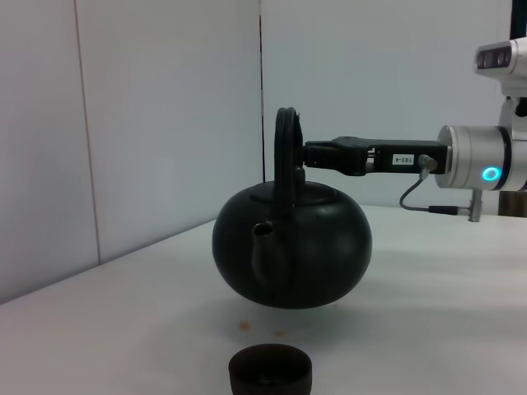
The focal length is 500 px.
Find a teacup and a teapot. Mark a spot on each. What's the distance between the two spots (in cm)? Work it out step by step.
Teacup: pixel (270, 373), depth ~ 32.4 cm
Teapot: pixel (292, 248), depth ~ 34.0 cm
Gap in the image plane ~ 8.0 cm
Depth gap = 34.0 - 32.4 = 1.6 cm
Total distance = sqrt(gap in the image plane**2 + depth gap**2) = sqrt(8.0**2 + 1.6**2) = 8.2 cm
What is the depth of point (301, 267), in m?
0.34
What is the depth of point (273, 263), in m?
0.34
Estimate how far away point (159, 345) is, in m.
0.41
